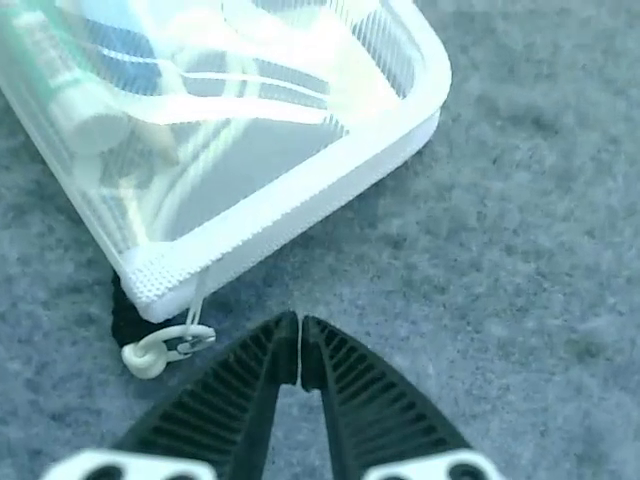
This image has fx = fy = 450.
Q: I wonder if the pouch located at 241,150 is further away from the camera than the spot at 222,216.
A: yes
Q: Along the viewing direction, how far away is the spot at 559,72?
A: The depth is 17.8 cm.
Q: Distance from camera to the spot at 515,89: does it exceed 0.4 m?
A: no
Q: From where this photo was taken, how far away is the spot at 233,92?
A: 16.0 cm or so.
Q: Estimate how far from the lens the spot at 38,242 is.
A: The depth is 15.4 cm.
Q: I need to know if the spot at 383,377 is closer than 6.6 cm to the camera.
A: no
